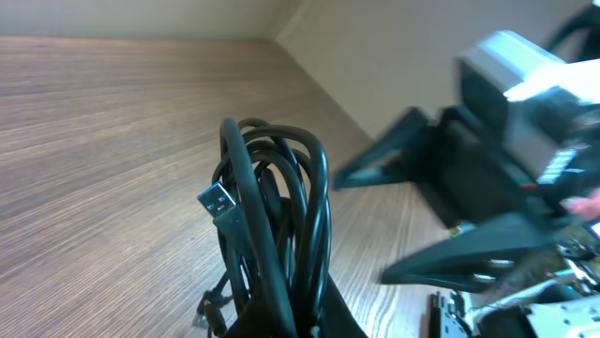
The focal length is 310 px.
- Between the surface at (27, 198) and the surface at (313, 73), what's closest to the camera?
- the surface at (27, 198)
- which of the surface at (263, 302) and the surface at (415, 77) does the camera see from farther away
- the surface at (415, 77)
- What's the 3D distance the surface at (440, 272) to the surface at (27, 198)?
- 13.9 inches
- Out of the surface at (566, 94) and the surface at (365, 43), which one is the farther away?
- the surface at (365, 43)
- The surface at (440, 272) is how far from the camera?
- 6.8 inches
- Q: distance between the surface at (365, 43) and the surface at (415, 77)?
- 6.9 inches
